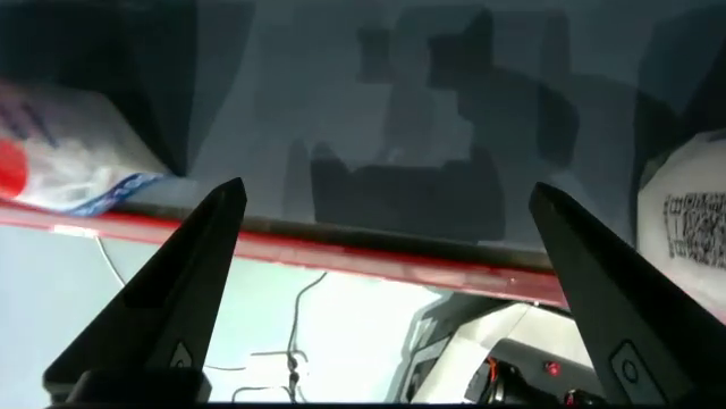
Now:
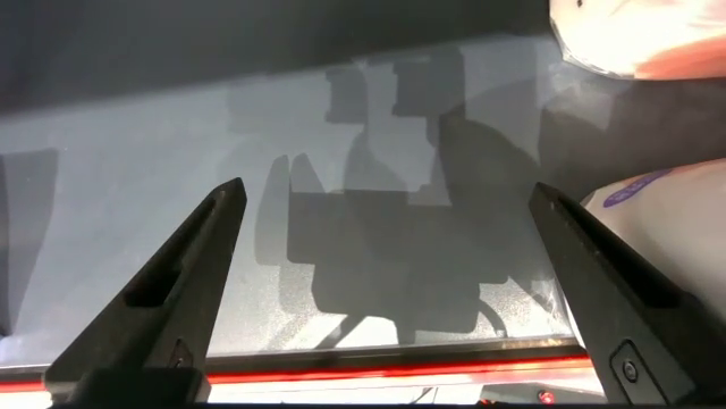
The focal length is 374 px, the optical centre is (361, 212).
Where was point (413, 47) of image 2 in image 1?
out of view
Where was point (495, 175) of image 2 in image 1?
[674, 111]
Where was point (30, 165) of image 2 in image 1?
[214, 18]
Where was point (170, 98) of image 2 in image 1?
out of view
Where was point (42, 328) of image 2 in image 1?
[210, 172]
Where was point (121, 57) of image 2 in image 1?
out of view
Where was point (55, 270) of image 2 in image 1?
[227, 122]
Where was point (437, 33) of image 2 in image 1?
out of view
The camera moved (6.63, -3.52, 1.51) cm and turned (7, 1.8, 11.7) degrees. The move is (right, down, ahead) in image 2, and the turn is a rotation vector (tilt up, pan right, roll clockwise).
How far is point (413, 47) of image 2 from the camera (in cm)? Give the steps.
Match in image 1: out of view, so can't triangulate
Depth by eye ≈ 16.5 cm
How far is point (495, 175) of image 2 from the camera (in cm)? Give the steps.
Match in image 1: (674, 111)
Lens distortion: small
Without the rotation = (674, 111) rotated by (-7, -1.8, -11.7) degrees = (624, 104)
Shift in x = 624 − 495 = 129 px
Pixels from centre = 624 − 361 = 263 px
Depth = (focal length × move right − pixels from centre × move ahead) ÷ shift = (374 × 6.63 − 263 × 1.51) ÷ 129 = (2479.62 − 397.13) ÷ 129 = 2082.49 ÷ 129 = 16.1 cm
